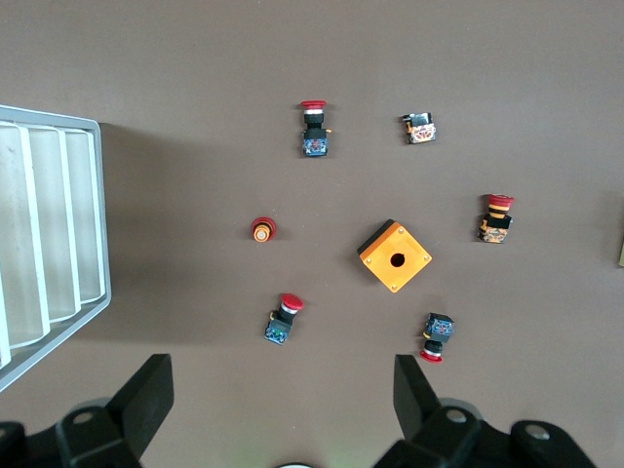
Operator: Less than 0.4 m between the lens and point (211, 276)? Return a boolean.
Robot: false
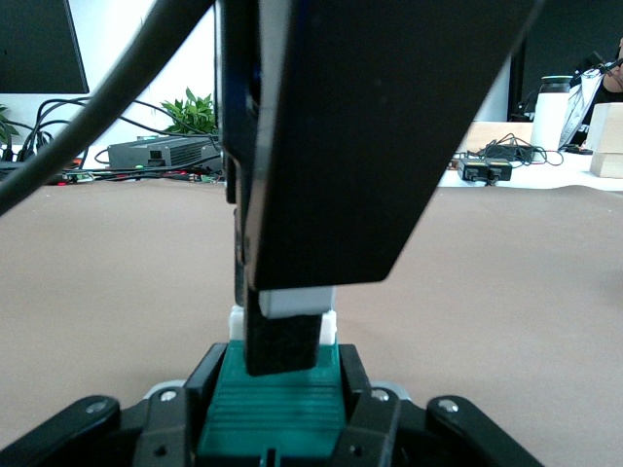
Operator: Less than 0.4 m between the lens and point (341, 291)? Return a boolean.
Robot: true
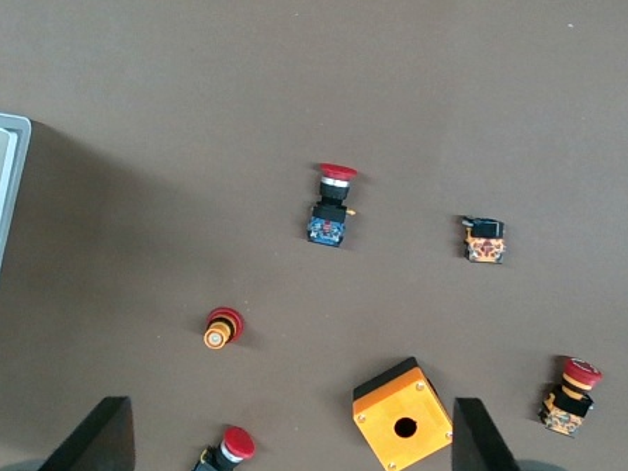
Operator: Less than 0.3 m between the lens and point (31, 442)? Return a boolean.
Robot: false
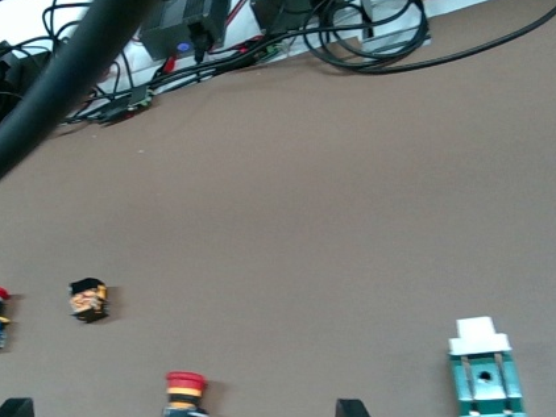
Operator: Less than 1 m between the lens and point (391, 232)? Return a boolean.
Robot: true
